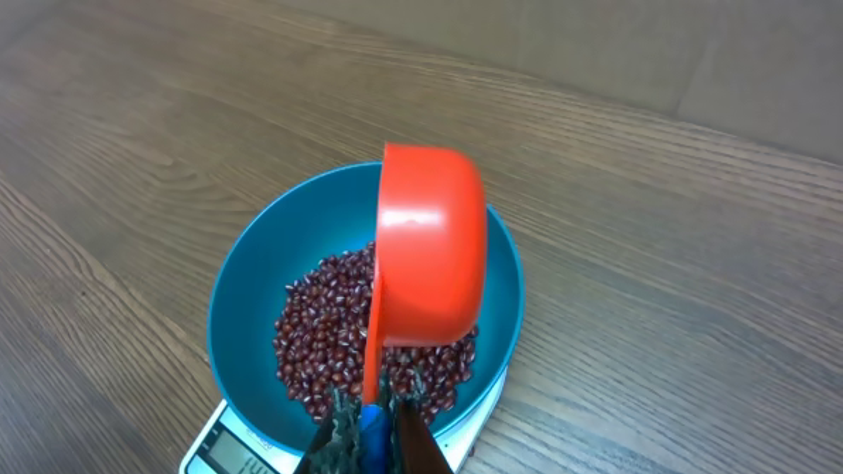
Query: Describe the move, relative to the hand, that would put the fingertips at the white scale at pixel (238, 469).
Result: 9.5 cm left, 17.4 cm down, 13.4 cm forward.
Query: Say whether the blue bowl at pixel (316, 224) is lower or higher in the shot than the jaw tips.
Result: Higher.
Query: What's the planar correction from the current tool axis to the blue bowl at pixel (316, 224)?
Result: 4.8 cm left, 3.7 cm down.
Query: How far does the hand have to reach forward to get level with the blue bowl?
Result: Approximately 20.9 cm.
